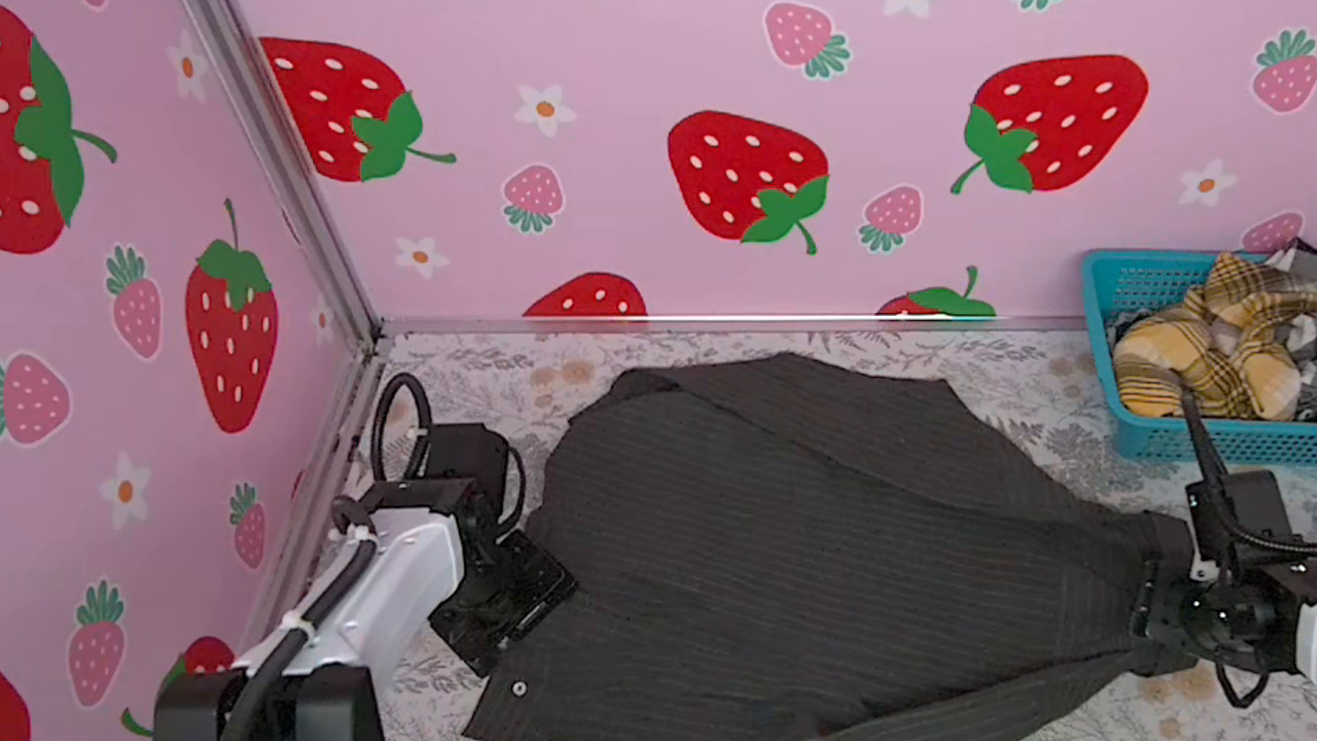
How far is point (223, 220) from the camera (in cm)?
99.2
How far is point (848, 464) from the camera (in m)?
1.08
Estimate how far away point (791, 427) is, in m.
1.12
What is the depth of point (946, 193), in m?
1.14
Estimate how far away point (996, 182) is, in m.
1.12
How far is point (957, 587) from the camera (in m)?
1.00
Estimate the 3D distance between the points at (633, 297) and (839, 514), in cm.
39.7
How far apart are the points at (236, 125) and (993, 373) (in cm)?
84.6
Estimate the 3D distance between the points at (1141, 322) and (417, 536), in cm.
80.2
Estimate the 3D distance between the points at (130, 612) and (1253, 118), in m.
1.15
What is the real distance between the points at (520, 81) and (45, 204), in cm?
43.6
